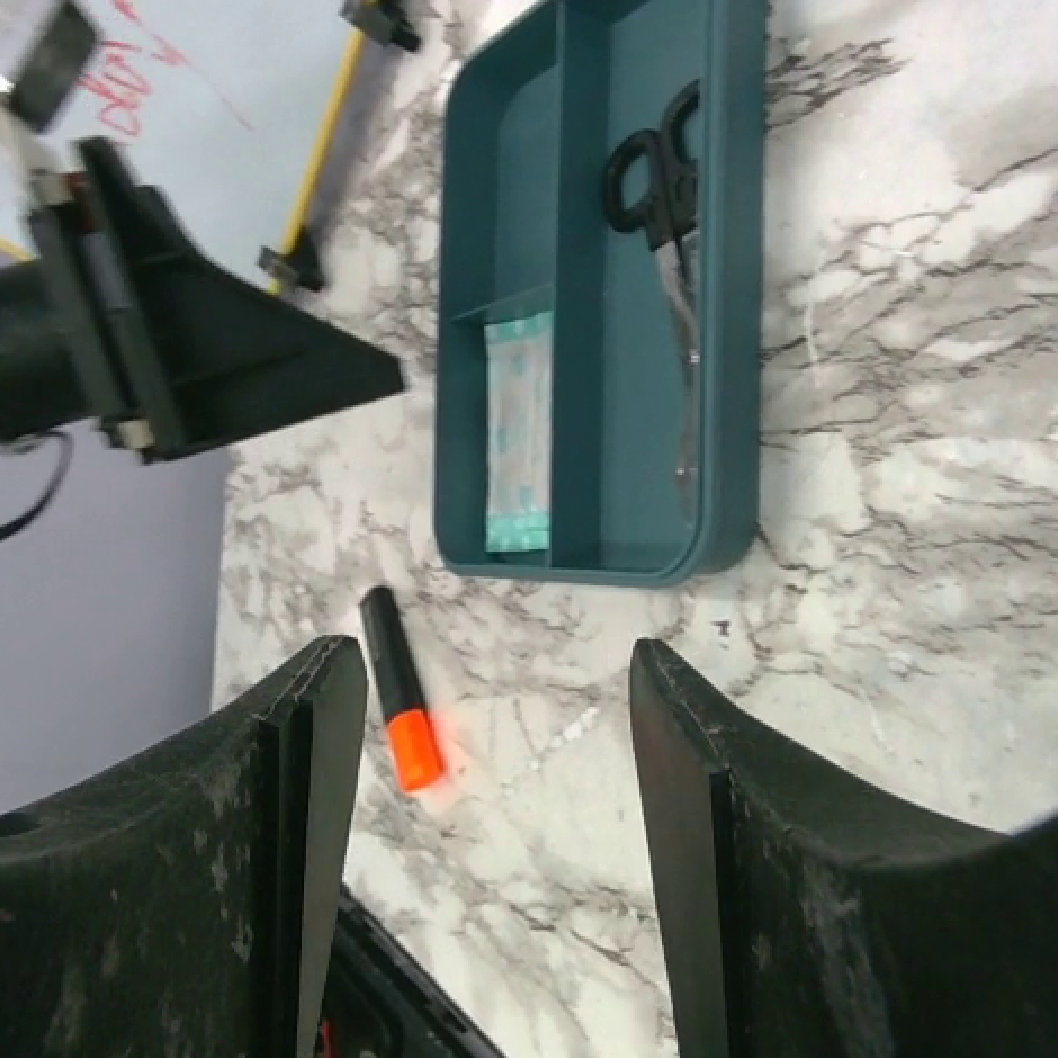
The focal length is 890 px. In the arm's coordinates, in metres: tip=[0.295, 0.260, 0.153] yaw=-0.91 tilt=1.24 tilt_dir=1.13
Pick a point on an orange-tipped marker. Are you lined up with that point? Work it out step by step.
Orange-tipped marker: at (397, 680)
Spot straight below the gripper: (931, 656)
Offset right in the image ≈ -0.270 m
Offset up in the image ≈ -0.007 m
Image right, in the arm's axes = (cos(yaw), sin(yaw)) = (cos(-0.91), sin(-0.91)) = (0.614, -0.790)
Image up, in the arm's axes = (-sin(yaw), cos(yaw)) = (0.790, 0.614)
Move = offset right × image right + offset up × image up = -0.270 × (0.614, -0.790) + (-0.007) × (0.790, 0.614) = (-0.171, 0.209) m
New position = tip + move = (0.295, 0.260) + (-0.171, 0.209) = (0.124, 0.469) m
Length of the move = √((-0.171)² + 0.209²) = 0.270 m
Lined up (within 0.02 m)? 0.270 ≥ 0.02, so no
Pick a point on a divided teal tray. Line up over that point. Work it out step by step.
Divided teal tray: at (581, 73)
Spot straight below the gripper: (931, 656)
Offset right in the image ≈ -0.103 m
Offset up in the image ≈ 0.217 m
Image right, in the arm's axes = (cos(yaw), sin(yaw)) = (cos(-0.91), sin(-0.91)) = (0.614, -0.790)
Image up, in the arm's axes = (-sin(yaw), cos(yaw)) = (0.790, 0.614)
Move = offset right × image right + offset up × image up = -0.103 × (0.614, -0.790) + 0.217 × (0.790, 0.614) = (0.108, 0.215) m
New position = tip + move = (0.295, 0.260) + (0.108, 0.215) = (0.403, 0.475) m
Length of the move = √(0.108² + 0.215²) = 0.241 m
Lined up before moving (within 0.02 m)? 0.241 ≥ 0.02, so no
